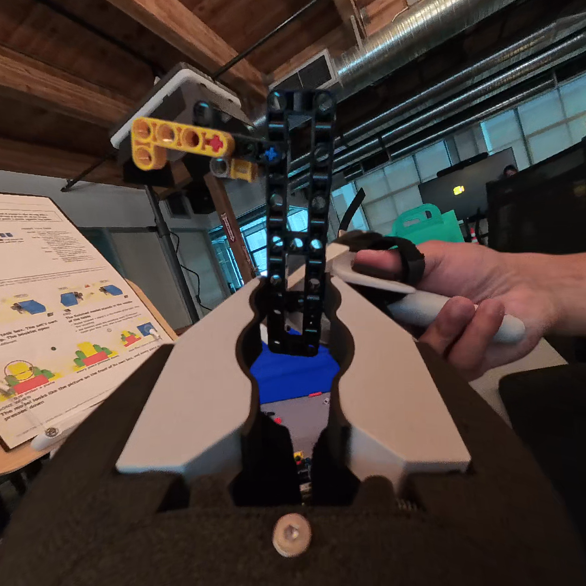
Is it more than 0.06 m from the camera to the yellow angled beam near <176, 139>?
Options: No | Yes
Yes
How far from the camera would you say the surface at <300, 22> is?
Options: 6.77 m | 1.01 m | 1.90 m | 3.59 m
3.59 m
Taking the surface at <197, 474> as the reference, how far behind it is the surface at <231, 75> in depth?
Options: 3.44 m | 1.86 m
3.44 m
